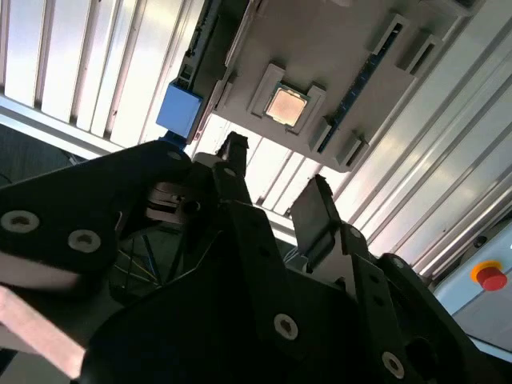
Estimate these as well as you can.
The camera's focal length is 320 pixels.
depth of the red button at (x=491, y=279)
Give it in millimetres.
377 millimetres
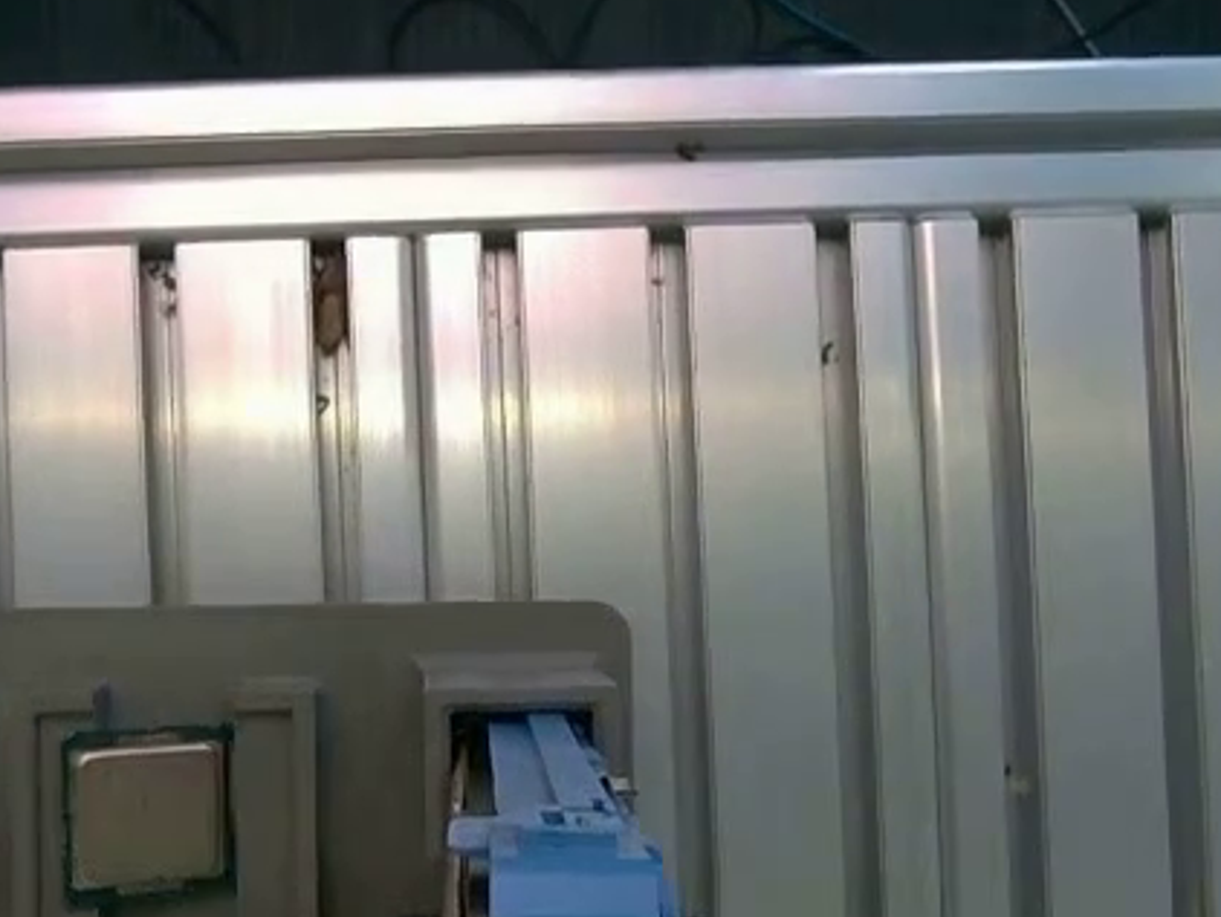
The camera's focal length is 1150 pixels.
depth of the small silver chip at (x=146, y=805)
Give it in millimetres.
244 millimetres
